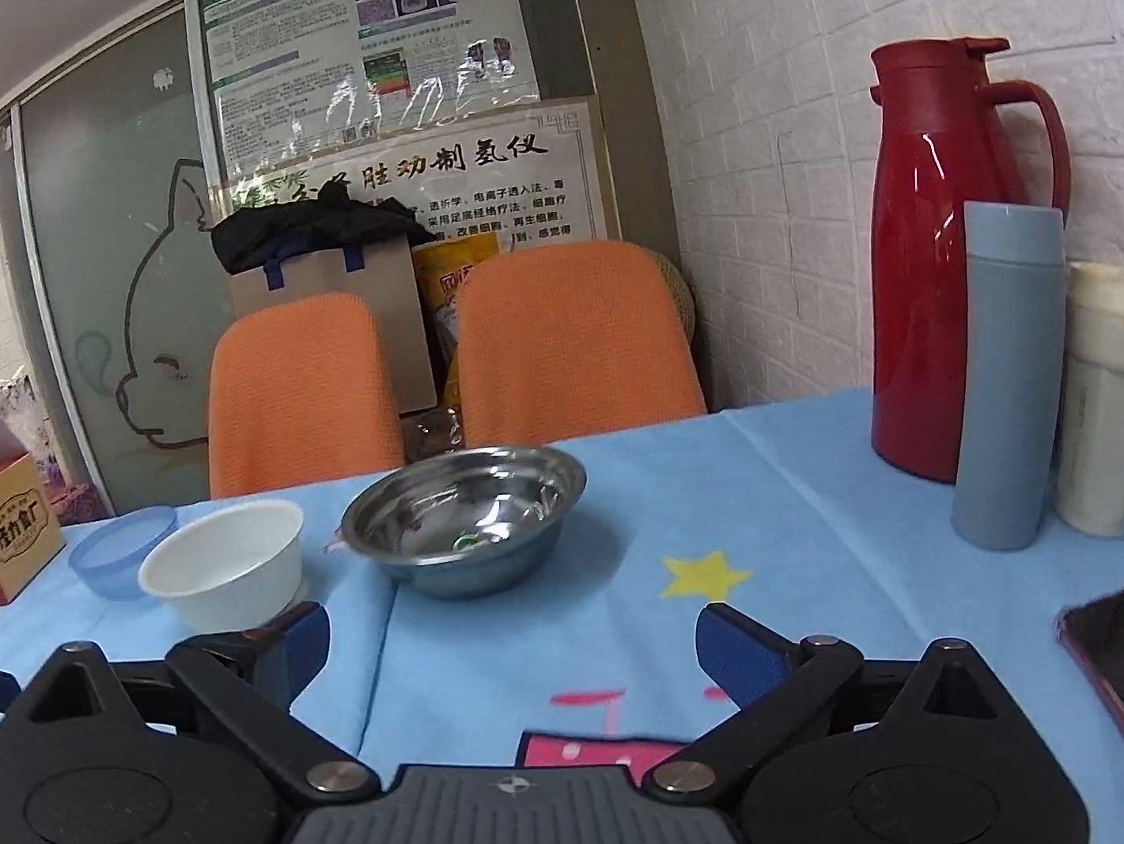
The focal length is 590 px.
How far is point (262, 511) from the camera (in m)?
0.374
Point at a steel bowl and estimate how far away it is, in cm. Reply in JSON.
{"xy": [457, 525], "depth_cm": 37.5}
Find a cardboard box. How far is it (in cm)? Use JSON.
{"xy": [378, 275], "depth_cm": 115.5}
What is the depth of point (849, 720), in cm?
7.7
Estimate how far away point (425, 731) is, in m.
0.231
